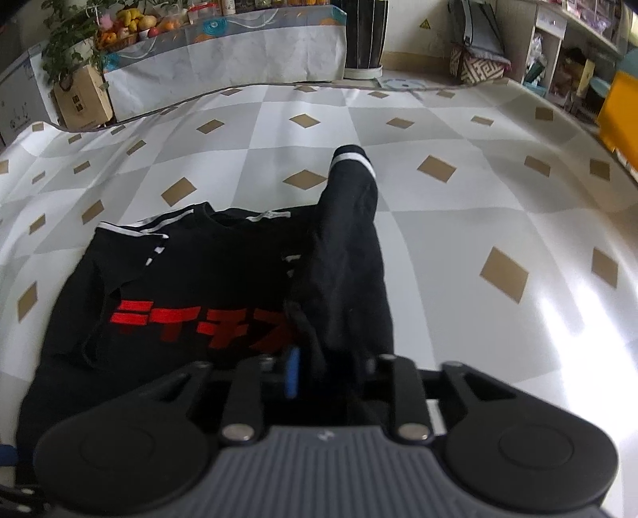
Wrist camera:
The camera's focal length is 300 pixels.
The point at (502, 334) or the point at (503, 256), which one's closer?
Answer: the point at (502, 334)
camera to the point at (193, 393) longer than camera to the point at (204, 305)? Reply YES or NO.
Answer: NO
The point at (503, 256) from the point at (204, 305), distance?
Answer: 25.6 cm
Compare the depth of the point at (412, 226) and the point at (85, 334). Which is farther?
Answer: the point at (412, 226)
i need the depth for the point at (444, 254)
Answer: 23.9 cm
